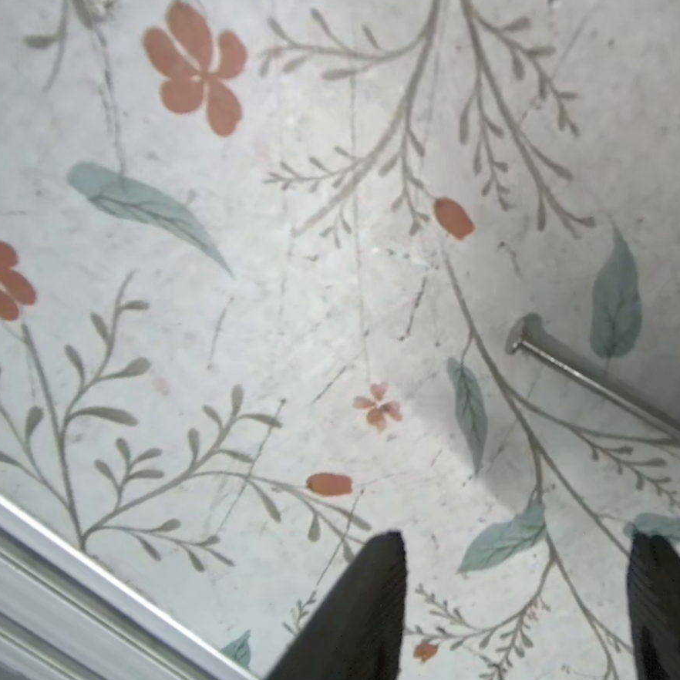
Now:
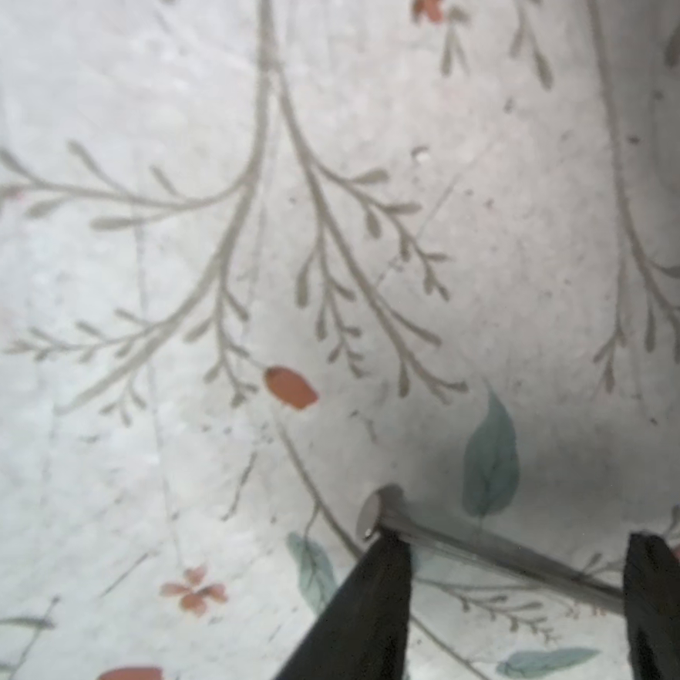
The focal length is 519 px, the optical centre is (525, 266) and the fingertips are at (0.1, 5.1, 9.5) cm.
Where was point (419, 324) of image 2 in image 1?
[554, 159]
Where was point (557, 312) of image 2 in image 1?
[673, 148]
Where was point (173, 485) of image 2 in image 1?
[366, 304]
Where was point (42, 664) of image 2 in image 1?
[271, 459]
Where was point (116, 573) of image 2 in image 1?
[324, 382]
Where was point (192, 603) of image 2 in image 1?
[375, 418]
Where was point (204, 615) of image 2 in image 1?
[384, 431]
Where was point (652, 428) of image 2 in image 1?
out of view
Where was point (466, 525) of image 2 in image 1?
[595, 365]
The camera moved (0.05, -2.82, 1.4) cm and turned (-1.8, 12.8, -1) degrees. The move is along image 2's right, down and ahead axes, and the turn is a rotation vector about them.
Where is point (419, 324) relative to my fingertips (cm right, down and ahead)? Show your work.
Same point in image 1: (554, 159)
Lens distortion: small
Corrected for the turn = (554, 159) rotated by (1.8, -12.8, 1) degrees = (439, 140)
Parallax in y = 140 - 324 = -184 px
Pixels from centre = 140 - 266 = -126 px
Depth = (focal length * move down - pixels from centre * move ahead) / parallax = (519 * (-2.82) - (-126) * 1.4) / (-184) = (-1463.58 - (-176.4)) / (-184) = -1287.18 / (-184) = 7.0 cm
Right of the camera = (x - centre x) * depth / focal length = (419 - 525) * 7.0 / 519 = -1.4 cm
Down from the camera = (y - centre y) * depth / focal length = (324 - 266) * 7.0 / 519 = 0.8 cm
Offset = (right, down, depth) - fingertips = (-1.4, 0.8, 7.0) - (0.1, 5.1, 9.5) = (-1.5, -4.3, -2.5) cm
Between the fingers? no
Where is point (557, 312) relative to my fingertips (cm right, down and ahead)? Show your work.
Same point in image 1: (673, 148)
Lens distortion: small
Corrected for the turn = (673, 148) rotated by (1.8, -12.8, 1) degrees = (556, 137)
Parallax in y = 137 - 312 = -175 px
Pixels from centre = 137 - 266 = -129 px
Depth = (focal length * move down - pixels from centre * move ahead) / parallax = (519 * (-2.82) - (-129) * 1.4) / (-175) = (-1463.58 - (-180.6)) / (-175) = -1282.98 / (-175) = 7.3 cm
Right of the camera = (x - centre x) * depth / focal length = (557 - 525) * 7.3 / 519 = 0.5 cm
Down from the camera = (y - centre y) * depth / focal length = (312 - 266) * 7.3 / 519 = 0.6 cm
Offset = (right, down, depth) - fingertips = (0.5, 0.6, 7.3) - (0.1, 5.1, 9.5) = (0.4, -4.5, -2.2) cm
Between the fingers? no
